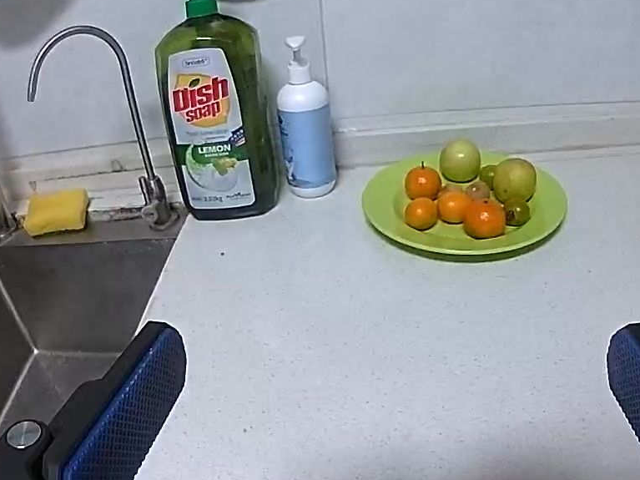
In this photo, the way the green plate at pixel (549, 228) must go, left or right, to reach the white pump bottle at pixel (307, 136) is left.
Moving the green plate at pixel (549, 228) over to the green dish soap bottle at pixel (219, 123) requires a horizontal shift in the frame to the left.
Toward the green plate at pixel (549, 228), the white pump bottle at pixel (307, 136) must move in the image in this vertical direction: down.
